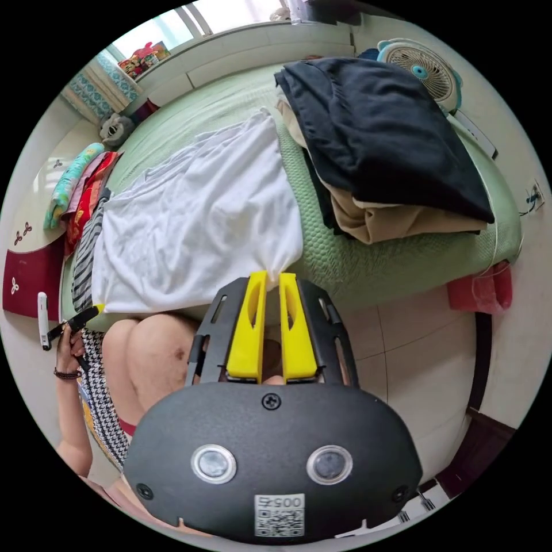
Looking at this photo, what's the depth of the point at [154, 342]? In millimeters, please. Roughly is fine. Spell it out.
One hundred seventy-six millimetres
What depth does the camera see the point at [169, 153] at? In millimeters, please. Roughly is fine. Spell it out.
Two hundred ninety-one millimetres
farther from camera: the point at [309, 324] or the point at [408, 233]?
The point at [408, 233]
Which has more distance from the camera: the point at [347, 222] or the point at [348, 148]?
The point at [347, 222]
